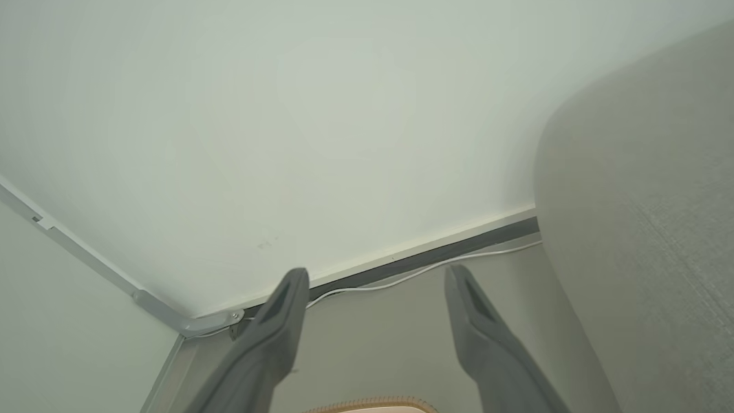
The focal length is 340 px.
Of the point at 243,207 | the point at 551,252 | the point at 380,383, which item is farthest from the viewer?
the point at 243,207

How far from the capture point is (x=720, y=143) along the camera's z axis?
238mm

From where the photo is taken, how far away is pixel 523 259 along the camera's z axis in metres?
0.683

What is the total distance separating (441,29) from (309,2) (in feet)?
0.629

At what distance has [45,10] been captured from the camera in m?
0.516

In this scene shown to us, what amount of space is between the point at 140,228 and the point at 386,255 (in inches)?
22.33

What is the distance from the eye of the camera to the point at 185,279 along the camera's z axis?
0.878 m

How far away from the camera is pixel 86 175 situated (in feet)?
2.266

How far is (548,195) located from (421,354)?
1.224 ft

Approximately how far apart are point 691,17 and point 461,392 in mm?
659

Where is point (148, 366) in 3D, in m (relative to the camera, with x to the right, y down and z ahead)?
(-0.554, 0.402, 0.813)

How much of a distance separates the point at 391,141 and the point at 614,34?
0.367 meters

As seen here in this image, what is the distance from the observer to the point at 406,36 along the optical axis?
52.6cm

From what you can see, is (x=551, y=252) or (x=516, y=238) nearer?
(x=551, y=252)

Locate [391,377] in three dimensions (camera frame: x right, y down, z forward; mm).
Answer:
(45, 323, 609)

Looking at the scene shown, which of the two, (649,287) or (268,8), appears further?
(268,8)

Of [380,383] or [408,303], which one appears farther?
[408,303]

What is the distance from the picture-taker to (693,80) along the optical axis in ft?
0.991

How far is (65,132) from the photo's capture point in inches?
25.02

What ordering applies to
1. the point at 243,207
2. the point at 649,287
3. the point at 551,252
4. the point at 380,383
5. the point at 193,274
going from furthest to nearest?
the point at 193,274, the point at 243,207, the point at 380,383, the point at 551,252, the point at 649,287

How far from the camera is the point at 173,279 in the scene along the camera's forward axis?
0.879 metres

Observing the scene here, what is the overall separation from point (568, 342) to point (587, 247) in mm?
283

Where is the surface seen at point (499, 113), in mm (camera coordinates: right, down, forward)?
(223, -157, 590)
